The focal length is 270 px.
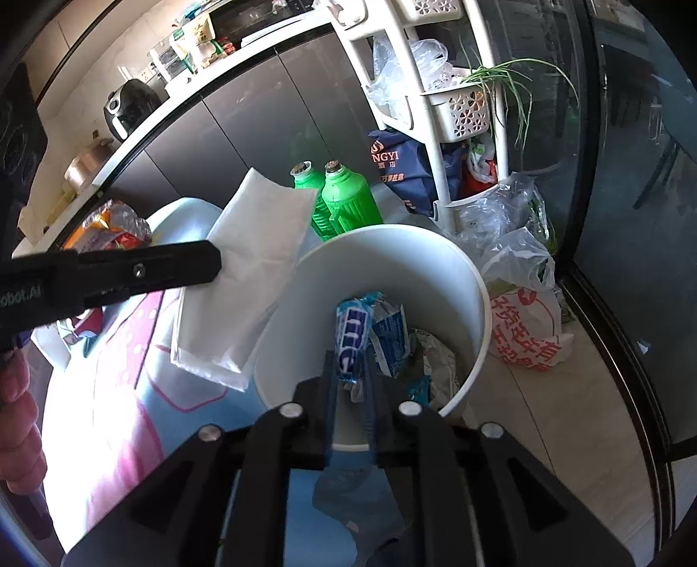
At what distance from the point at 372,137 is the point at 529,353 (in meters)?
0.678

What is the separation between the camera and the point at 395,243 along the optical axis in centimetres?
25.6

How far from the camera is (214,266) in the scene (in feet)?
0.360

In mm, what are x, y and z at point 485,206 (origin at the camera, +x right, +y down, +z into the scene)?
(301, -184, 519)

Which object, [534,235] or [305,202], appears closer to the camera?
[305,202]

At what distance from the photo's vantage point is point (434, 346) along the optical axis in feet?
1.090

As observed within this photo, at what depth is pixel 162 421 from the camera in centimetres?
10.1

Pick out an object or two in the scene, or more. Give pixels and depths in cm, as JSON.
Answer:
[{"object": "napkin", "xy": [244, 279], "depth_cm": 11.8}, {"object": "blue candy wrapper", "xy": [350, 336], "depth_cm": 12.7}]

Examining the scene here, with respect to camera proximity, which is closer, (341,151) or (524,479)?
(524,479)

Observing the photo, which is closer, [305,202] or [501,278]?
[305,202]

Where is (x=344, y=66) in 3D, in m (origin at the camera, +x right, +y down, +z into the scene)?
(-0.015, -0.788, 0.703)

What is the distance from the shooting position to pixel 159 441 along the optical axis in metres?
0.095

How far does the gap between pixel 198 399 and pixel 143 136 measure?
1.068 metres

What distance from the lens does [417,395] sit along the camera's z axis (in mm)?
289

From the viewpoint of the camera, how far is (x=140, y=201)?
0.834 metres

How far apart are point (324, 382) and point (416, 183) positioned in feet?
2.227

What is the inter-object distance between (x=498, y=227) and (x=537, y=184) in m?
0.184

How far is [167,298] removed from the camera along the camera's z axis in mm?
147
